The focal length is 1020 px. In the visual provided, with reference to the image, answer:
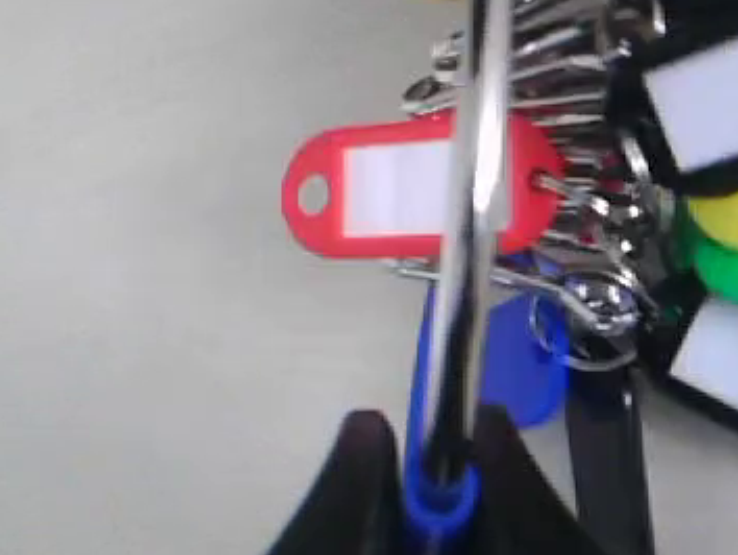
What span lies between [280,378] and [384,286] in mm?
37

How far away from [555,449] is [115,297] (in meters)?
0.135

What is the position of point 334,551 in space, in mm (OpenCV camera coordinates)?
(-3, 22, 87)

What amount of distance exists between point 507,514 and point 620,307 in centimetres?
6.3

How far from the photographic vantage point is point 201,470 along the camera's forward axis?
248mm

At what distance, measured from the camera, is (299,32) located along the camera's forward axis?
22.1cm

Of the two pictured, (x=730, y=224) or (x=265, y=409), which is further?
(x=265, y=409)

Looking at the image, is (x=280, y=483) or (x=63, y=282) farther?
(x=63, y=282)

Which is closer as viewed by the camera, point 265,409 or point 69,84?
point 265,409

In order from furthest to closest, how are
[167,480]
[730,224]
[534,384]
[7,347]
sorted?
1. [7,347]
2. [167,480]
3. [534,384]
4. [730,224]

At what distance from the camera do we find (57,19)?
0.283 metres

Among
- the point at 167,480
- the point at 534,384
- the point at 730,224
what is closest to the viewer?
the point at 730,224

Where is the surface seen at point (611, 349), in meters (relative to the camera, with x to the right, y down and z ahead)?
(0.037, 0.011, 0.155)

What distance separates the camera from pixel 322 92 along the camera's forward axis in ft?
0.711

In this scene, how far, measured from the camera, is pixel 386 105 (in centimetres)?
20.5

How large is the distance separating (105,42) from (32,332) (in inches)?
3.36

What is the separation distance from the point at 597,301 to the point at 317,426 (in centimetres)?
8.9

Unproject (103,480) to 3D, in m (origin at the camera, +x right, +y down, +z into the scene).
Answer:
(-0.069, 0.052, 0.276)

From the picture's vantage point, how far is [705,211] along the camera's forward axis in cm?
13.6

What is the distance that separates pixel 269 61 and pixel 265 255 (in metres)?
0.043

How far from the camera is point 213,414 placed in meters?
0.245

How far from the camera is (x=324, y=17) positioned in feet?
0.707

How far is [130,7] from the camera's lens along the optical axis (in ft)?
0.857
